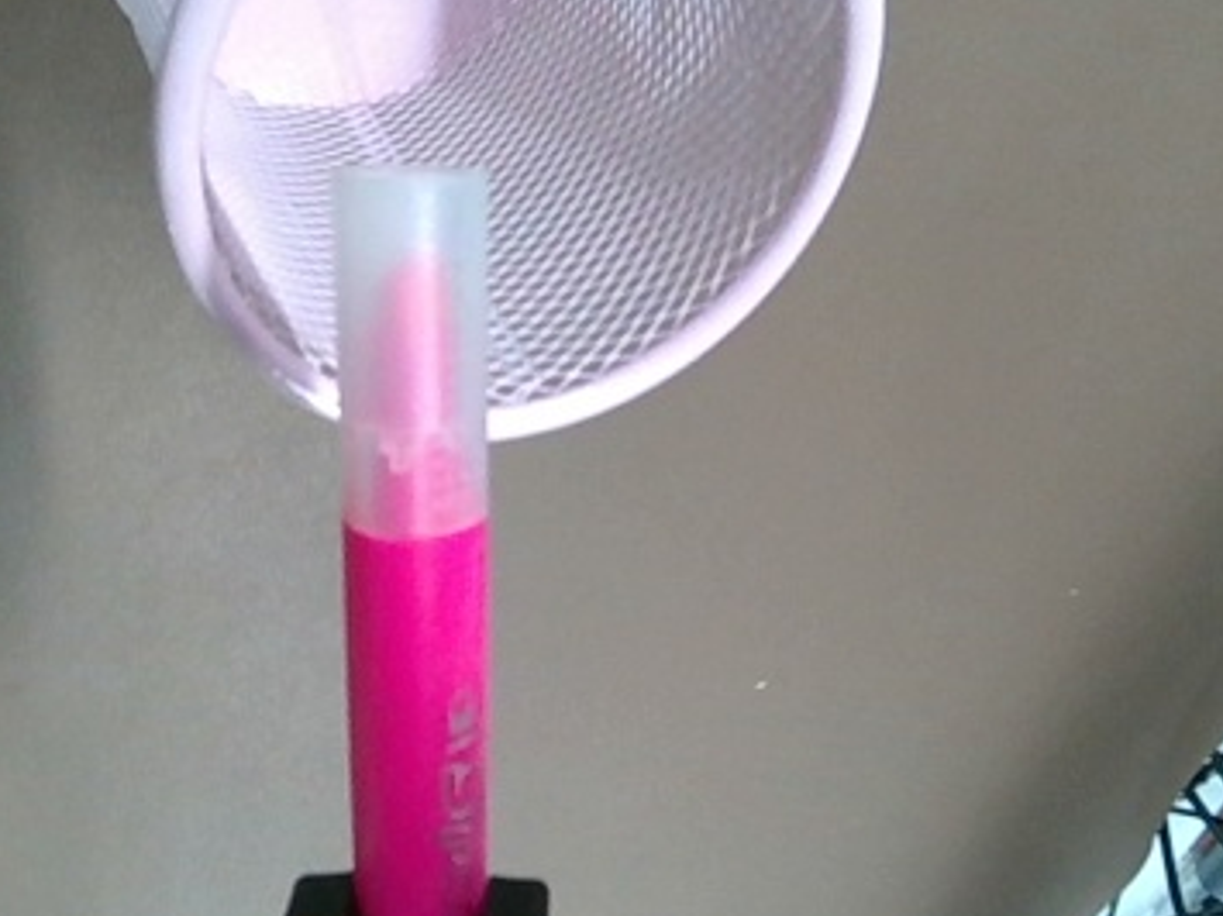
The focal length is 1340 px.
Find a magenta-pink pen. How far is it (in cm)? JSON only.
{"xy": [411, 222], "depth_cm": 12.5}
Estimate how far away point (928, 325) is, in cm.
35.6
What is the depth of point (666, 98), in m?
0.207
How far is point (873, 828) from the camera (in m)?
0.542
